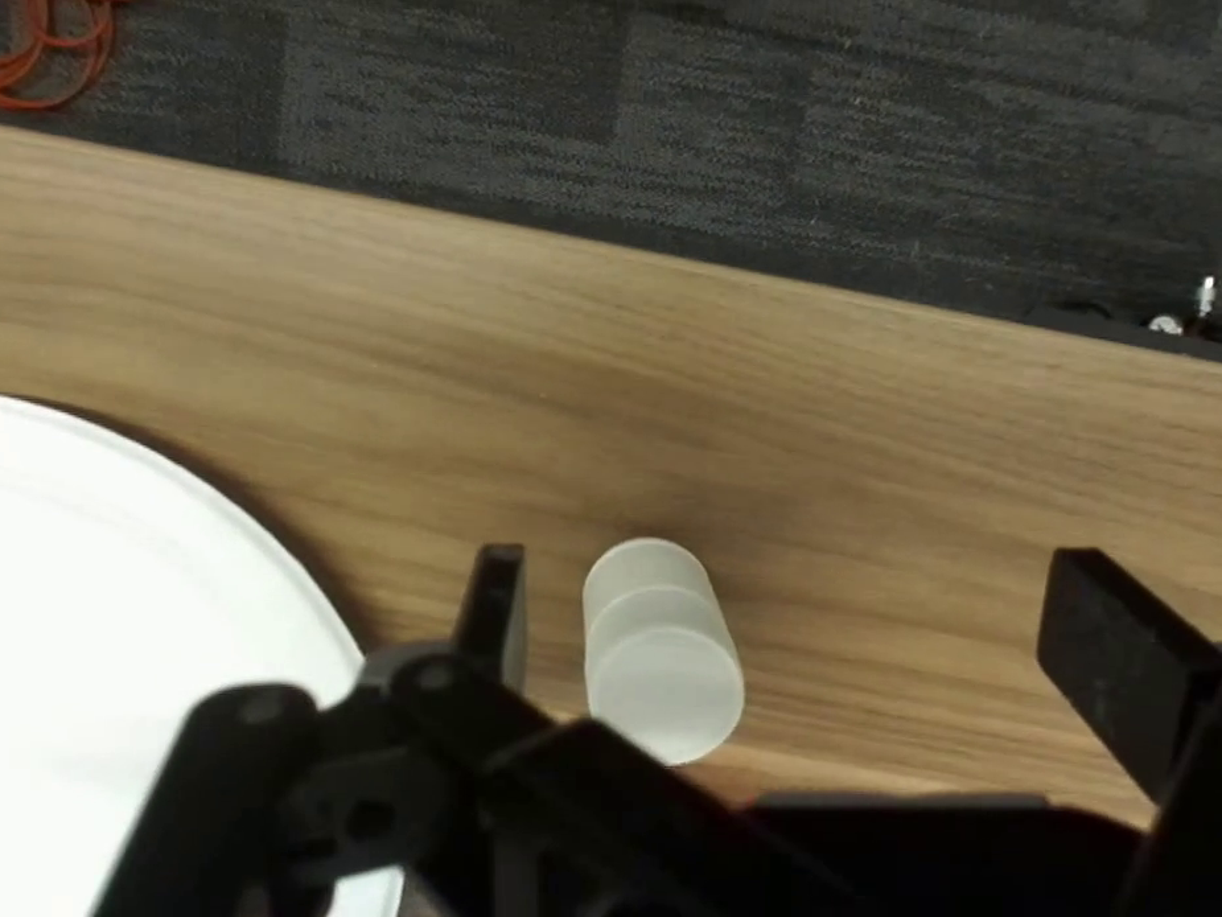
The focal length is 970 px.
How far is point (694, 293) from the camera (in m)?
0.232
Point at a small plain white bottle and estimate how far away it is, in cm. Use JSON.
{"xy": [665, 665], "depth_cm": 19.2}
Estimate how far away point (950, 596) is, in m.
0.254
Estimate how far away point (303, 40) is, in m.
1.216
